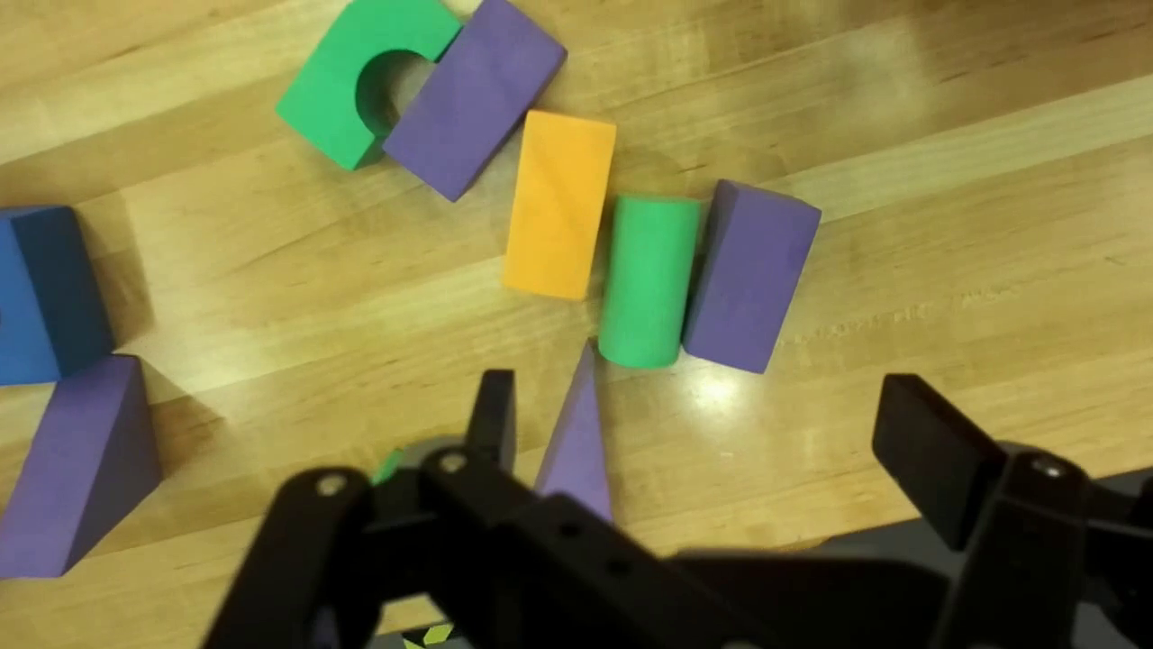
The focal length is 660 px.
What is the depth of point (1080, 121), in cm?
29.6
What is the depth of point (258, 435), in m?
0.351
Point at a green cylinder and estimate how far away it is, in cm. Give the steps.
Position in the image: (651, 281)
Opposite edges: (637, 369), (660, 197)
Size in the image = sqrt((660 - 637)^2 + (369 - 197)^2) = 174 px
Actual size: about 7.5 cm
Depth = focal length * actual size / size in the image = 660 * 7.5 / 174 = 28.4 cm
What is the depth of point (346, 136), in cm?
26.9
